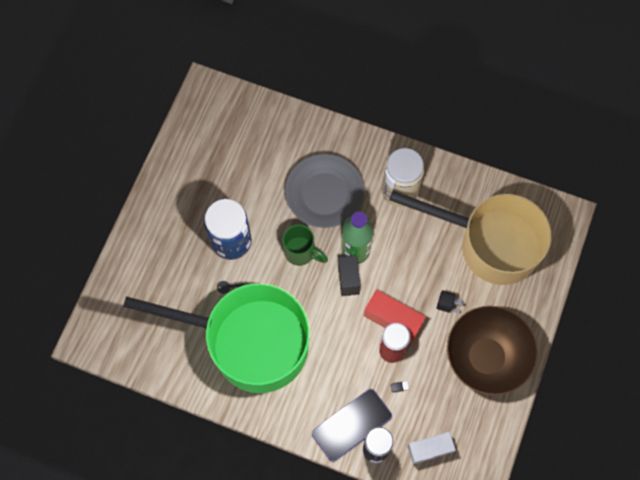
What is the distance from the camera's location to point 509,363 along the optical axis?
6.477 feet

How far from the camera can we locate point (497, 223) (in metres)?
2.073

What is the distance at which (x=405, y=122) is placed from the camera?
3.001 metres

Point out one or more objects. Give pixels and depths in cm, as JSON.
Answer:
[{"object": "jar", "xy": [228, 229], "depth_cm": 191.7}, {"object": "can", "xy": [394, 342], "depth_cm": 185.9}]

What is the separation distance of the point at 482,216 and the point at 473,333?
259mm

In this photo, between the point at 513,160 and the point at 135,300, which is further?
the point at 513,160

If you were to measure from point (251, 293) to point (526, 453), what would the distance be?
111.8cm

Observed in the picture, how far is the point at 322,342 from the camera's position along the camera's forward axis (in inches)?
78.56

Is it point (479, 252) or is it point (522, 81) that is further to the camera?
point (522, 81)

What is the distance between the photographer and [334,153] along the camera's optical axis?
2.129 meters

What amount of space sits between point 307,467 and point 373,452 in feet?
3.006

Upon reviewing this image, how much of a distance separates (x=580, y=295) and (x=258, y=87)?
47.69 inches

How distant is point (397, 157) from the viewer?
1.967 metres

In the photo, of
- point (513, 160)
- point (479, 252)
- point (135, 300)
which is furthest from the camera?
point (513, 160)

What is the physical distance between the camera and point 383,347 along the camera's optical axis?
1.896 m

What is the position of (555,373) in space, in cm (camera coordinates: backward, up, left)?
(-275.2, -37.8, -66.6)

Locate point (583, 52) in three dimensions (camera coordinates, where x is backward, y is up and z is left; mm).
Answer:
(-3077, 593, -834)

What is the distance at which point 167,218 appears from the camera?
2.082m
